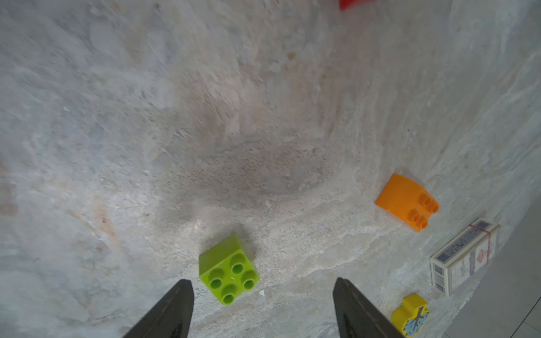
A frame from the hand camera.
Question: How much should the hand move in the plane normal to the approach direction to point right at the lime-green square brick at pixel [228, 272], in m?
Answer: It's 0.024 m left and 0.022 m down.

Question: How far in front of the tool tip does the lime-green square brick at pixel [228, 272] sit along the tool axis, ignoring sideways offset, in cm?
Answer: 2.5 cm forward.

